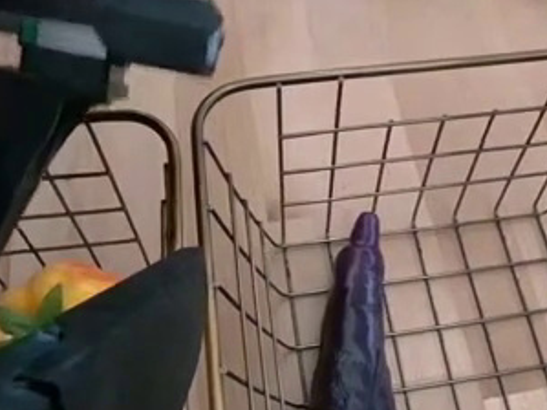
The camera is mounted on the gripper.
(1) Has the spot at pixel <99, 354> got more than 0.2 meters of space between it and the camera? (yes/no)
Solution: no
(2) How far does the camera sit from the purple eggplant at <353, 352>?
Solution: approximately 0.275 meters
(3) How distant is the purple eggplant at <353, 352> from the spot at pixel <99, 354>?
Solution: approximately 0.220 meters
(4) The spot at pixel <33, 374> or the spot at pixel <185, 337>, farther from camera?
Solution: the spot at pixel <185, 337>
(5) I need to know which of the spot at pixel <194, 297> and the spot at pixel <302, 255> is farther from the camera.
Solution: the spot at pixel <302, 255>
